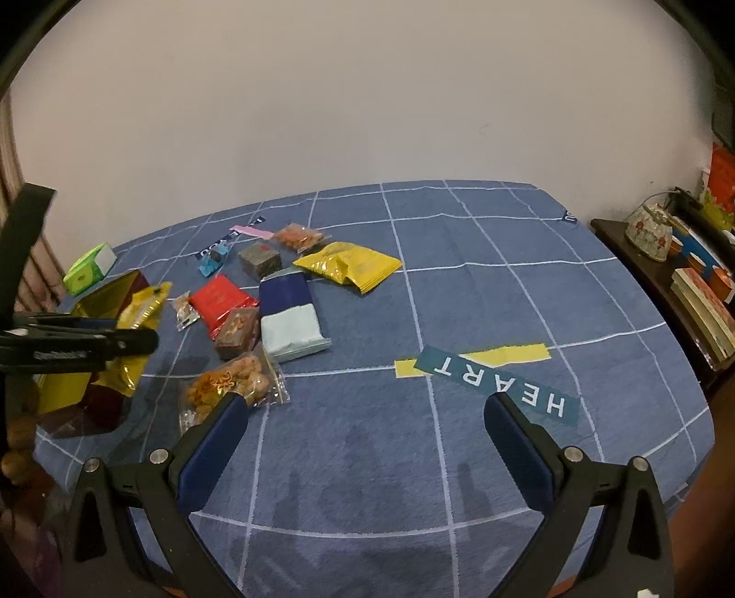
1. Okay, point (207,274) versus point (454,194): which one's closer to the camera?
Point (207,274).
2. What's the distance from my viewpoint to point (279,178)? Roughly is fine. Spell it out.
Five hundred three millimetres.
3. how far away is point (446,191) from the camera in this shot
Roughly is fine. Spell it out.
Four hundred sixty-five millimetres.
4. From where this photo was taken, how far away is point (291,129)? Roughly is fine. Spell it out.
Four hundred thirty-nine millimetres.
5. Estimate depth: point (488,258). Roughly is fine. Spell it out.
Three hundred nine millimetres.
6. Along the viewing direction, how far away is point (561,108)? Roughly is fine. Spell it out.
Three hundred sixty-five millimetres.
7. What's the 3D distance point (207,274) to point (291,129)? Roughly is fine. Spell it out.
Three hundred seventeen millimetres.
